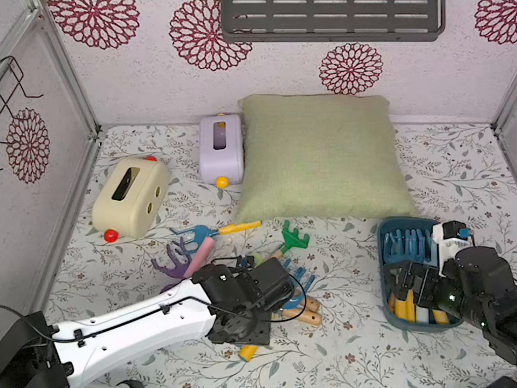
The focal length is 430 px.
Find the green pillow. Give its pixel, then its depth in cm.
(311, 156), 99.2 cm
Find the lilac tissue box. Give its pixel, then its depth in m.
(221, 133), 1.085 m
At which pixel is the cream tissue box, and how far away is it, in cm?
(131, 199), 95.9 cm
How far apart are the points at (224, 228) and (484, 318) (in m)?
0.606
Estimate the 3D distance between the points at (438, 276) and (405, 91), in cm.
65.5
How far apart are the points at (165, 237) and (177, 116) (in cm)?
39.1
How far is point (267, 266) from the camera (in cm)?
64.0
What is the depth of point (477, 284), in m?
0.589
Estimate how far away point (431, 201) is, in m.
1.084
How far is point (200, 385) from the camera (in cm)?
80.8
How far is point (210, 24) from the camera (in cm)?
103.9
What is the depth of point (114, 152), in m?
1.183
